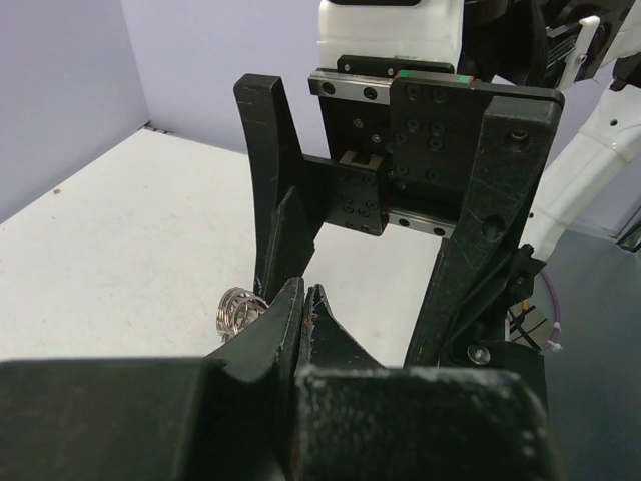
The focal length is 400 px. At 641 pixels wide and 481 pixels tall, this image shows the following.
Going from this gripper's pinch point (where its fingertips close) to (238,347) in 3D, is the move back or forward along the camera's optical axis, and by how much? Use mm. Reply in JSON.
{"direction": "back", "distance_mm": 64}

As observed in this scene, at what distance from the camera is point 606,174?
40.9 centimetres

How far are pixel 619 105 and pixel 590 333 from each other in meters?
0.33

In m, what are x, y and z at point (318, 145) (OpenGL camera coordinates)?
(0.001, 0.209, -0.832)

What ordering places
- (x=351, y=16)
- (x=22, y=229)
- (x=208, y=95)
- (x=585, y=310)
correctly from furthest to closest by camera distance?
(x=208, y=95) → (x=22, y=229) → (x=585, y=310) → (x=351, y=16)

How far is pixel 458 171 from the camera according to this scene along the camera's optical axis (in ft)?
0.54

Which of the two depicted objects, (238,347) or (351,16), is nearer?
(238,347)

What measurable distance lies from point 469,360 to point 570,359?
0.15m

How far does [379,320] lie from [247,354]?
1.626 ft

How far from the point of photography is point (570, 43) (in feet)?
0.69

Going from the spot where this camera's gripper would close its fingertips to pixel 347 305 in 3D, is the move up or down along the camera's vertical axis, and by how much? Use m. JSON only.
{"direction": "down", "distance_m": 0.070}

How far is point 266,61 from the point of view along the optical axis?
2.463 ft

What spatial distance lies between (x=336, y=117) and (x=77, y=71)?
0.76 m

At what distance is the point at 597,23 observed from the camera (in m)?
0.21

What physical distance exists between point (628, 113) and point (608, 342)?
0.34 meters

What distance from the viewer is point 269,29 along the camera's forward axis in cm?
70.9

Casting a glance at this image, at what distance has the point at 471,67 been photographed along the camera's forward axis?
8.00 inches

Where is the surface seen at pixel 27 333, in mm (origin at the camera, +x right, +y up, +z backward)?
(-380, -115, -508)

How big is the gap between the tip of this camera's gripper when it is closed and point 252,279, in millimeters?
459

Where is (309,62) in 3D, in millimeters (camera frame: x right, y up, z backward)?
(-15, 336, -724)

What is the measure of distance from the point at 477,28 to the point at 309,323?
0.595 feet

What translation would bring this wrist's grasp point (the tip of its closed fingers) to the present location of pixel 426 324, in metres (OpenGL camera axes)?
(0.052, -0.017, -0.022)

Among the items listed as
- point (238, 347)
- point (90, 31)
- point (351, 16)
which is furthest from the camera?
point (90, 31)

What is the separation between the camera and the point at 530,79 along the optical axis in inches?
8.10

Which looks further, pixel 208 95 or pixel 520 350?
pixel 208 95

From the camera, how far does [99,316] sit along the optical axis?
534 mm

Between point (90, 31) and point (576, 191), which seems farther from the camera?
point (90, 31)
